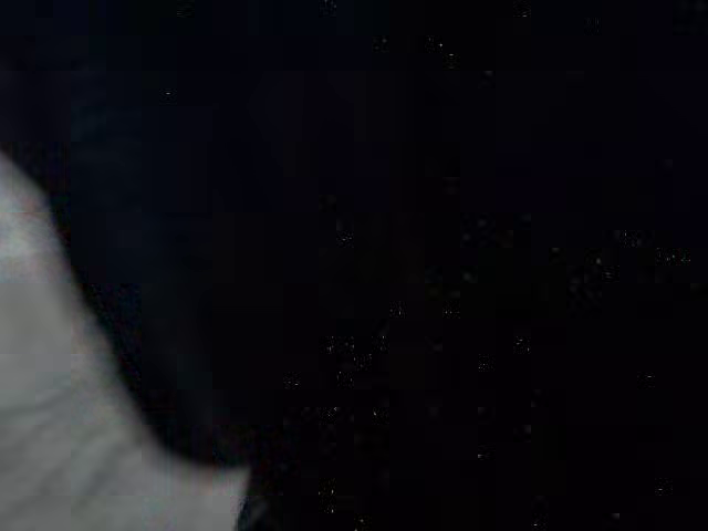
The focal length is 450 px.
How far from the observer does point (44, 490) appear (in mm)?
588

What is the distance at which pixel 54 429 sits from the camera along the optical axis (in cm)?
61.9

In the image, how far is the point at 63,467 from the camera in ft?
1.981
